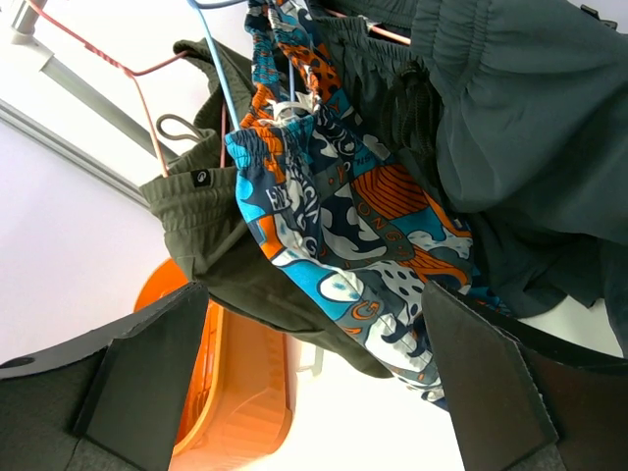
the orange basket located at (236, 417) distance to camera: 49.0 centimeters.
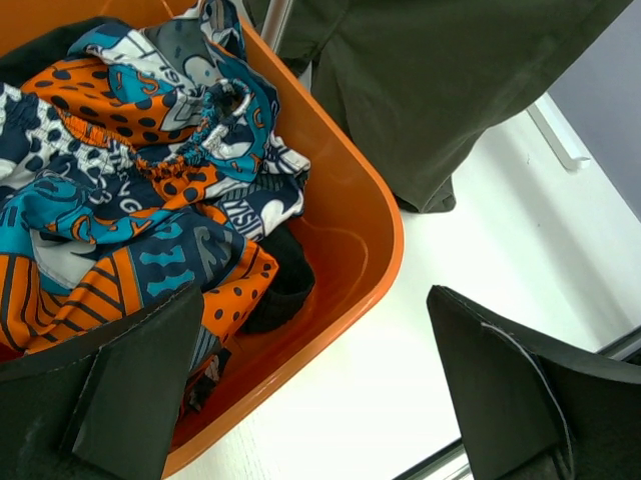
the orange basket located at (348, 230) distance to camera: 33.7 centimeters.
